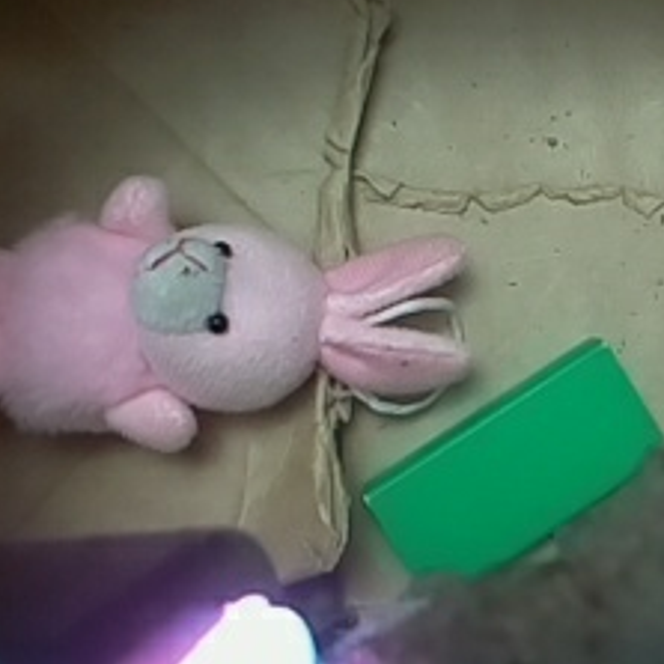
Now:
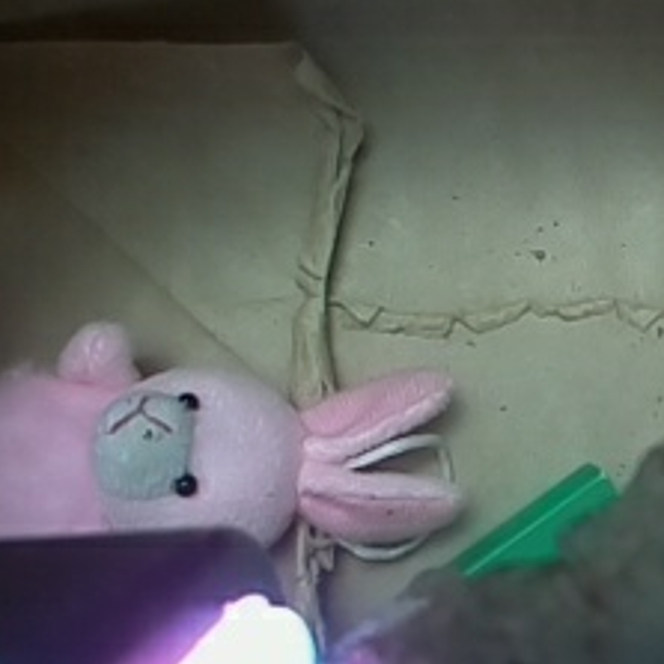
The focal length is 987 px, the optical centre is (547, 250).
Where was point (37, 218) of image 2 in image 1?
[82, 87]
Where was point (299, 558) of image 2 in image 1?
[318, 406]
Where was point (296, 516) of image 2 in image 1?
[317, 365]
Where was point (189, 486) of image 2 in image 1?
[221, 324]
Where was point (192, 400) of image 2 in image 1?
[225, 248]
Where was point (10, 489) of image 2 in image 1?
[54, 323]
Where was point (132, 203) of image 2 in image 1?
[172, 77]
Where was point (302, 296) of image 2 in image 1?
[328, 168]
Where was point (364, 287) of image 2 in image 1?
[386, 163]
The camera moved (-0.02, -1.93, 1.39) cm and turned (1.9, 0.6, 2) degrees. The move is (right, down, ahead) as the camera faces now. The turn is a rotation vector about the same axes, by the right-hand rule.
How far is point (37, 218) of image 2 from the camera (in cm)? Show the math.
In image 1: (82, 87)
Lens distortion: too large to triangulate
Depth: about 20.6 cm
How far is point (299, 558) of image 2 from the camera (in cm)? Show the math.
In image 1: (318, 406)
Lens distortion: small
With the camera's turn undone = (318, 406) rotated by (-1.9, -0.6, -2) degrees = (312, 448)
Parallax in y = 448 - 558 = -110 px
Pixels from centre = 448 - 250 = 198 px
Depth = (focal length * move down - pixels from centre * move ahead) / parallax = (987 * (-1.93) - 198 * 1.39) / (-110) = (-1904.91 - 275.22) / (-110) = -2180.13 / (-110) = 19.8 cm
